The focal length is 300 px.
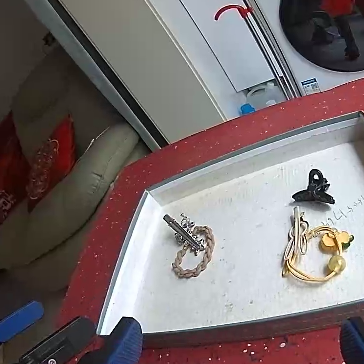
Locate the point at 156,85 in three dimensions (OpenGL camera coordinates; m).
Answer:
(-0.104, 0.356, -1.065)

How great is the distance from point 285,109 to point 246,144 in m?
0.09

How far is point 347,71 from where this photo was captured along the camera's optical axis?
1.07m

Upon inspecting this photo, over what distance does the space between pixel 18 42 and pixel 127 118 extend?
4.909 ft

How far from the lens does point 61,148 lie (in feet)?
4.65

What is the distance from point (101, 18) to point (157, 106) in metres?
0.41

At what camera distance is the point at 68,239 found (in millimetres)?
1190

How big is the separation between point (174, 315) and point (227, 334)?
8.3 centimetres

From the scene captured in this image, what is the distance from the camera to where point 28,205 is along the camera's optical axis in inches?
56.33

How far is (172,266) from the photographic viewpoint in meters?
0.32

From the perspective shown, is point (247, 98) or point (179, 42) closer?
point (179, 42)

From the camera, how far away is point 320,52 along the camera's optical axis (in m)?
1.06

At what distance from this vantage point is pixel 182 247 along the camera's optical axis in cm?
33.2

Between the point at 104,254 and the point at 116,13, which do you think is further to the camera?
the point at 116,13

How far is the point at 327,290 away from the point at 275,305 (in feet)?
0.14

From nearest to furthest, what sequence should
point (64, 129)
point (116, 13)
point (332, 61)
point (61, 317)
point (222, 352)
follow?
point (222, 352) < point (61, 317) < point (116, 13) < point (332, 61) < point (64, 129)

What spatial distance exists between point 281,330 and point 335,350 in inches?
1.63

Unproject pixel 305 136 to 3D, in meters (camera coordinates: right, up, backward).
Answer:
(0.133, 0.054, -0.312)

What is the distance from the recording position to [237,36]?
3.797 ft

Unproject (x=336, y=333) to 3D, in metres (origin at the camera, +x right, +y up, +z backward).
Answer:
(0.104, -0.102, -0.168)

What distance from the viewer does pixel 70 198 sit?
1069 mm

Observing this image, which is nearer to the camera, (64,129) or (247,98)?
(247,98)

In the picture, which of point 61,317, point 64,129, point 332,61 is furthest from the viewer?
point 64,129
